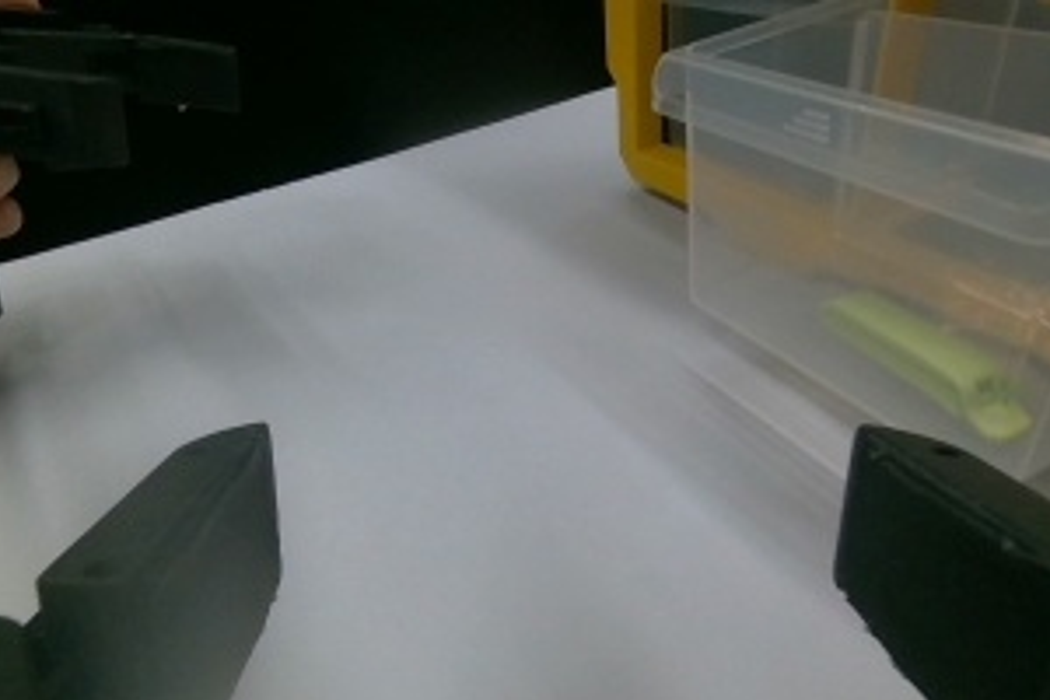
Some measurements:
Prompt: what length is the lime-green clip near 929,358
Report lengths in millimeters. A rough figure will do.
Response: About 48 mm

